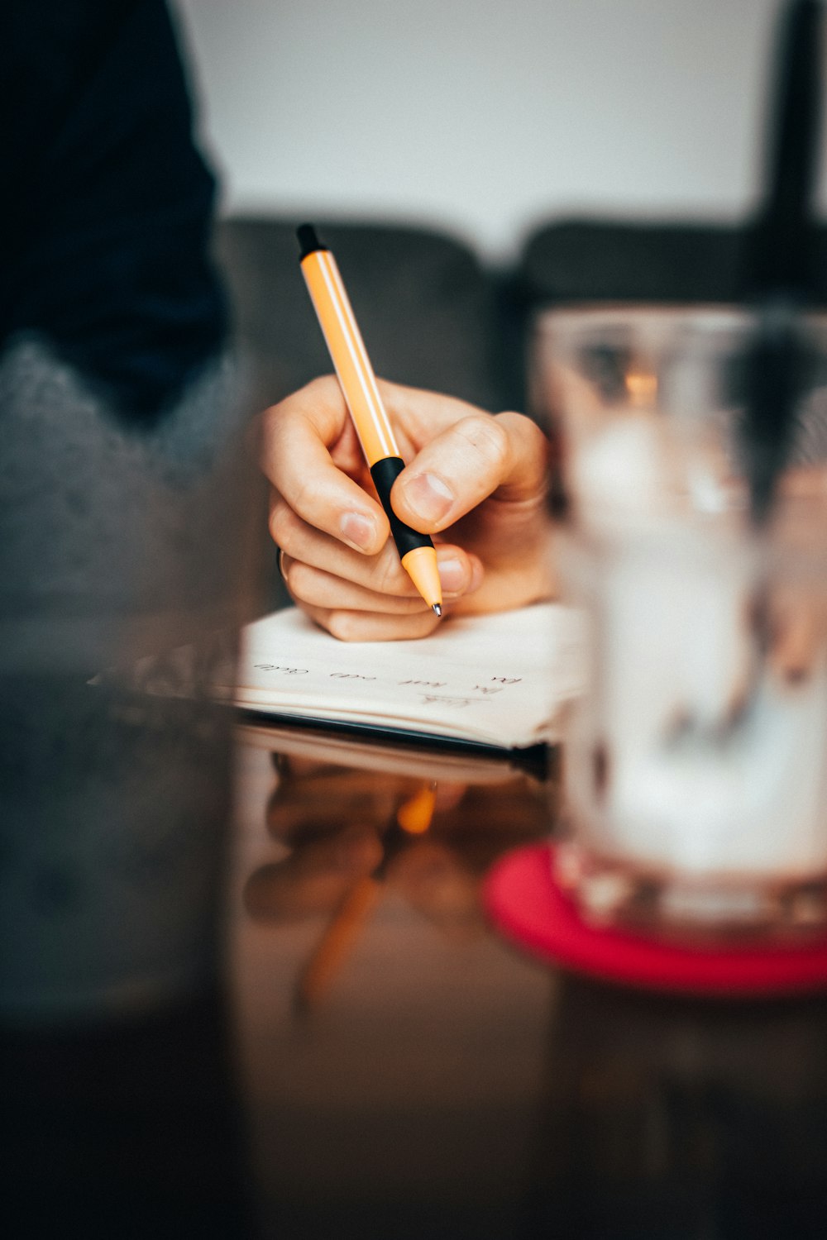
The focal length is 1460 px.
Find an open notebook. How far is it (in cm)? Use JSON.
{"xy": [422, 676], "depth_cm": 44.4}
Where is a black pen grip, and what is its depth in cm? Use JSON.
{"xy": [384, 491], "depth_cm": 47.7}
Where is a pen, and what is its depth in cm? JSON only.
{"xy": [365, 407], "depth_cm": 48.8}
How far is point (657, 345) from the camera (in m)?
0.297
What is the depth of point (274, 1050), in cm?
27.2
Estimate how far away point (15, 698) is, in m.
0.281
